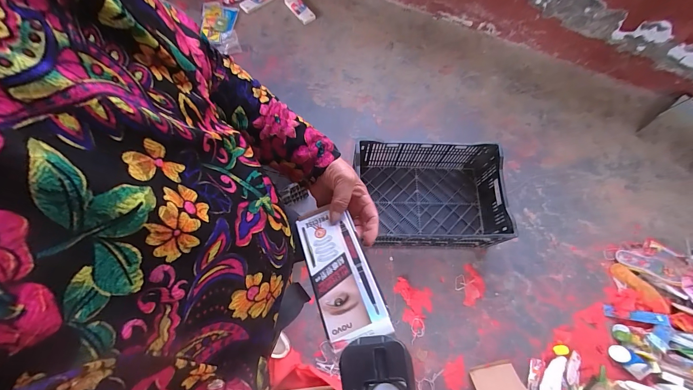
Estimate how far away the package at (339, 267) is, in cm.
36.2
